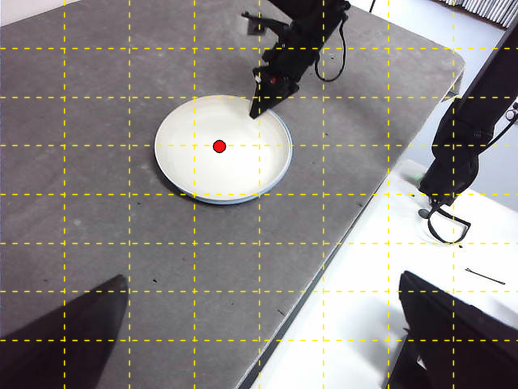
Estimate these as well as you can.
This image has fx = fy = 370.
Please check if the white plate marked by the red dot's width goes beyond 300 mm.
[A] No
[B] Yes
A
